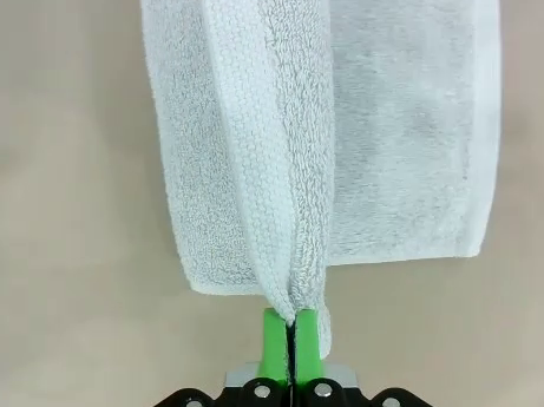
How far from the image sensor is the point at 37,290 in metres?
0.251

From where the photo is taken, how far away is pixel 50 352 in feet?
0.879

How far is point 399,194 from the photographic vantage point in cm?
24.0

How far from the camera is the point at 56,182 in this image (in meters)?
0.229

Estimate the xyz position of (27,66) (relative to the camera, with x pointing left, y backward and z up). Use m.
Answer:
(0.137, -0.206, 0.079)

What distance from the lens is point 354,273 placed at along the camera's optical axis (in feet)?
0.839

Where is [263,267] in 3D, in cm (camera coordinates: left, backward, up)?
(0.3, -14.0, -2.1)

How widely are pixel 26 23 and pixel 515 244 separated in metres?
0.333

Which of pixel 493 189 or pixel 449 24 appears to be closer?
pixel 449 24

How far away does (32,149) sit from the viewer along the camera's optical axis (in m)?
0.221

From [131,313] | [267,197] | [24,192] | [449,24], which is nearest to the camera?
[267,197]

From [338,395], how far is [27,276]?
233 mm

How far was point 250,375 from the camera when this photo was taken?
4.55 inches

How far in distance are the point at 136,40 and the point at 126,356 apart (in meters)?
0.204

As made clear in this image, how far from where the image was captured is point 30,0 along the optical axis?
0.193m

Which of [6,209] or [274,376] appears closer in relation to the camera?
[274,376]

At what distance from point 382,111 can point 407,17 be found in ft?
0.179

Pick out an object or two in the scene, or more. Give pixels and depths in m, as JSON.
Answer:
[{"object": "towel", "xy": [345, 115], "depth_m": 0.224}]
